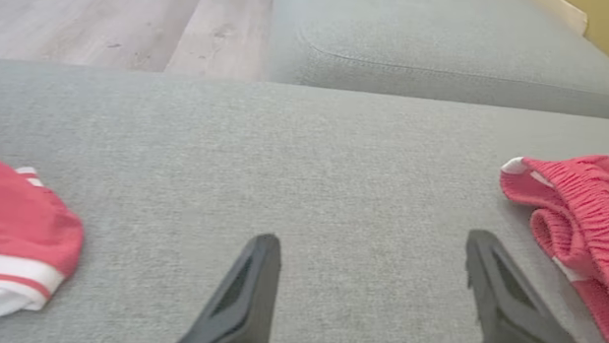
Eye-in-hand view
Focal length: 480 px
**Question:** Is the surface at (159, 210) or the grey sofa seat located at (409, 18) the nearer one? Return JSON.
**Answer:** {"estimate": "surface at (159, 210)"}

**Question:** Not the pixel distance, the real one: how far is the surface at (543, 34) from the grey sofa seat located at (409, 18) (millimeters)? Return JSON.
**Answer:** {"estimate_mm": 249}

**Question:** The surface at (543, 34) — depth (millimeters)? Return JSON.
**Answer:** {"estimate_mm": 762}

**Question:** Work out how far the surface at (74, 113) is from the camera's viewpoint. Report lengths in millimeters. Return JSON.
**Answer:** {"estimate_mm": 339}

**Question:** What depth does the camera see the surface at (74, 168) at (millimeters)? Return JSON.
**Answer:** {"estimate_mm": 284}

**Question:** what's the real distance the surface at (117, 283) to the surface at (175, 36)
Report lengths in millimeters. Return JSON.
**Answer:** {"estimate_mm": 1391}

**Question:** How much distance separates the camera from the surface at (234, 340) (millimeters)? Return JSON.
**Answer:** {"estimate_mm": 80}

